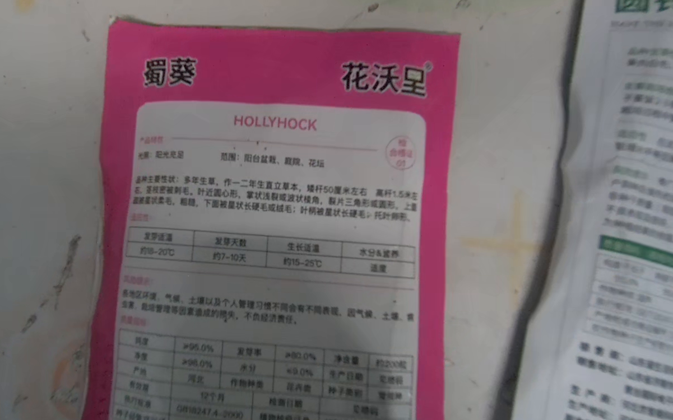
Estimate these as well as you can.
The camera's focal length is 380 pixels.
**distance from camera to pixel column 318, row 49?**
Roughly 120 mm.

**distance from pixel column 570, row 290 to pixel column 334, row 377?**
Roughly 72 mm.

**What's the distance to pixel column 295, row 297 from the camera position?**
Roughly 112 mm.

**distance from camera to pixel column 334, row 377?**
Roughly 111 mm.

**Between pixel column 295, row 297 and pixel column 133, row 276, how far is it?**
Roughly 50 mm.

